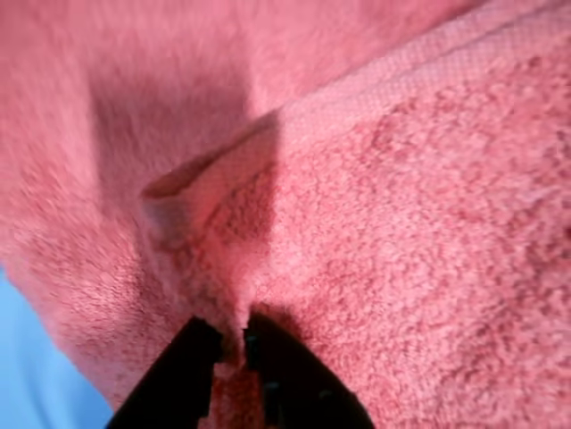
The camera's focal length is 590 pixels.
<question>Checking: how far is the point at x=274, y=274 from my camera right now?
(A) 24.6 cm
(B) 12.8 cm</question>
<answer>B</answer>
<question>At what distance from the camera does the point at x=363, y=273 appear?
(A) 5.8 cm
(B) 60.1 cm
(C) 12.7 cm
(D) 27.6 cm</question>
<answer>C</answer>
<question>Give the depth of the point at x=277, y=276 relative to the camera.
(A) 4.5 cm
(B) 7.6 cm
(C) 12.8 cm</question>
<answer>C</answer>
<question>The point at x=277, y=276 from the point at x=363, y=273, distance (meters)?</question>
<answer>0.019 m</answer>
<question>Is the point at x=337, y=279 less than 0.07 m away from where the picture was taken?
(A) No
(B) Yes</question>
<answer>A</answer>
